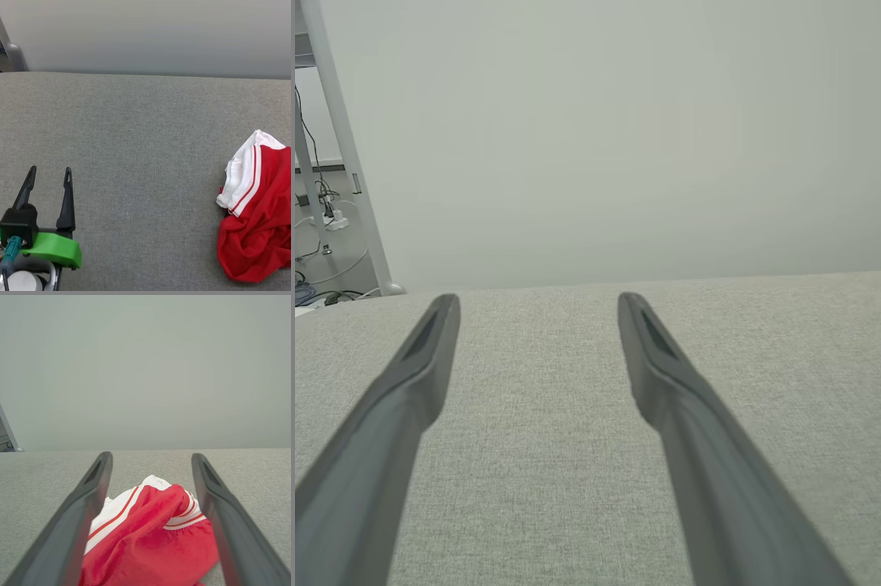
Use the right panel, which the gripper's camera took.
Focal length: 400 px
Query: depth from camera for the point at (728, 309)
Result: The camera is 16.3 in from the point at (728, 309).
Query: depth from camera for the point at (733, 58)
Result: The camera is 22.3 in from the point at (733, 58).
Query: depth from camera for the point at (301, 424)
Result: The camera is 10.9 in from the point at (301, 424).
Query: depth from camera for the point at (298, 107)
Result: The camera is 44.9 in from the point at (298, 107).
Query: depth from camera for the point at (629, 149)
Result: The camera is 24.4 in from the point at (629, 149).
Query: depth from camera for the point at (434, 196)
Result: The camera is 24.9 in from the point at (434, 196).
